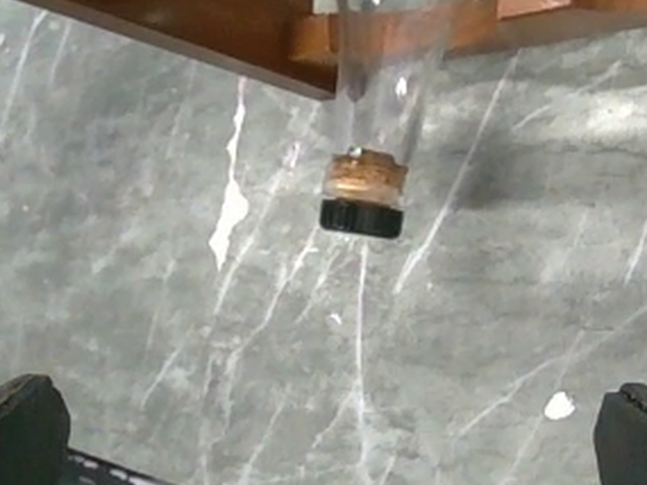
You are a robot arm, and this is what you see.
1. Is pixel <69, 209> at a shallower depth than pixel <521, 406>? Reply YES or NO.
NO
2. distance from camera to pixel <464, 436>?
36.1cm
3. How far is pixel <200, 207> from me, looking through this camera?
45.8cm
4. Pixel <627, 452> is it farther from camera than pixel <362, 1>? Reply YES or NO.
NO
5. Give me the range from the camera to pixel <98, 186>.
50.4cm
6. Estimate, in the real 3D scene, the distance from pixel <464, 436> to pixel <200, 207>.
17.0cm
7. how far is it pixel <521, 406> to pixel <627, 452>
22.0cm
